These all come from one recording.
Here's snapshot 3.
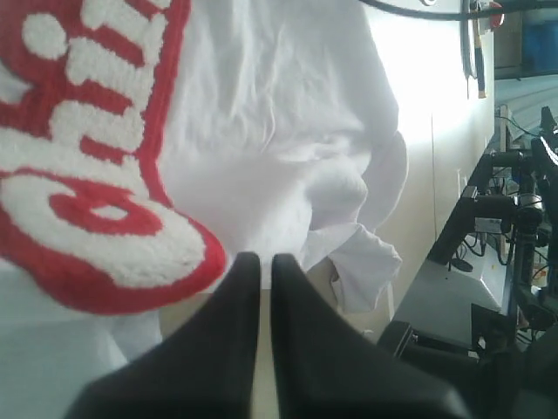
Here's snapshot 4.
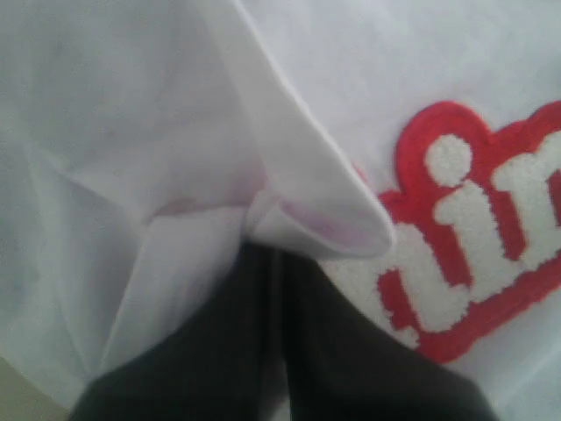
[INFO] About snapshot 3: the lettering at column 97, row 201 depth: 191 mm
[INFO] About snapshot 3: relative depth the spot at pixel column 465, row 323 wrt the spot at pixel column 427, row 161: 803 mm
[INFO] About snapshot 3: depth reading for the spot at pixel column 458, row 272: 1503 mm
